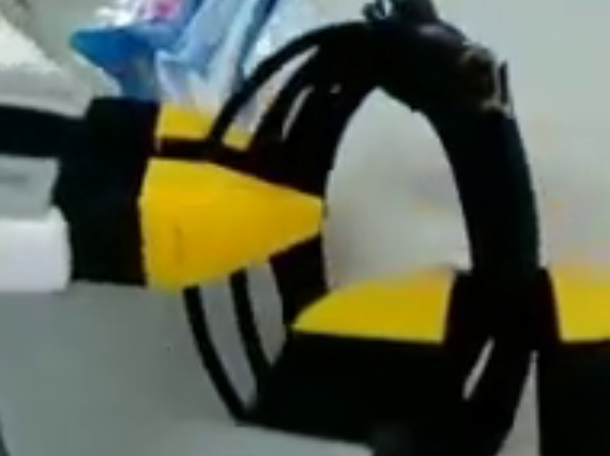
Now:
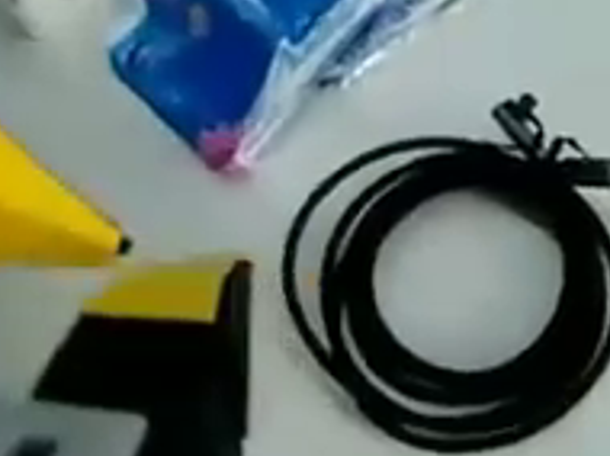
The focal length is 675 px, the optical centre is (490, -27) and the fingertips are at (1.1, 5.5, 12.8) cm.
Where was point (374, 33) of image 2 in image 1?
[279, 1]
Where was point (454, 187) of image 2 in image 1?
[363, 97]
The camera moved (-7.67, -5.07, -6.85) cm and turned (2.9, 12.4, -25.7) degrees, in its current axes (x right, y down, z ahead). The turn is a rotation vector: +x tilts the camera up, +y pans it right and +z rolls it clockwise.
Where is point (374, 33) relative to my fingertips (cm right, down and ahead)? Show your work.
In image 1: (279, 1)
Lens distortion: small
Without the rotation = (279, 1) rotated by (-2.9, -12.4, 25.7) degrees = (111, -99)
Shift in x = 111 - 374 = -263 px
Pixels from centre = 111 - 490 = -379 px
Depth = (focal length * move right - pixels from centre * move ahead) / shift = (675 * (-7.67) - (-379) * (-6.85)) / (-263) = (-5177.25 - 2596.15) / (-263) = -7773.4 / (-263) = 29.6 cm
Right of the camera = (x - centre x) * depth / focal length = (374 - 490) * 29.6 / 675 = -5.1 cm
Down from the camera = (y - centre y) * depth / focal length = (33 - (-27)) * 29.6 / 675 = 2.6 cm
Offset = (right, down, depth) - fingertips = (-5.1, 2.6, 29.6) - (1.1, 5.5, 12.8) = (-6.2, -2.9, 16.8) cm
Between the fingers? no
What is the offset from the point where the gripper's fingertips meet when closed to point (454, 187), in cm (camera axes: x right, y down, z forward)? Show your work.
In image 1: (363, 97)
Lens distortion: small
Without the rotation = (363, 97) rotated by (-2.9, -12.4, 25.7) degrees = (152, 35)
Shift in x = 152 - 454 = -302 px
Pixels from centre = 152 - 490 = -338 px
Depth = (focal length * move right - pixels from centre * move ahead) / shift = (675 * (-7.67) - (-338) * (-6.85)) / (-302) = (-5177.25 - 2315.3) / (-302) = -7492.55 / (-302) = 24.8 cm
Right of the camera ≈ -1.4 cm
Down from the camera ≈ 8.2 cm
Offset = (right, down, depth) - fingertips = (-1.4, 8.2, 24.8) - (1.1, 5.5, 12.8) = (-2.5, 2.7, 12.0) cm
Between the fingers? no
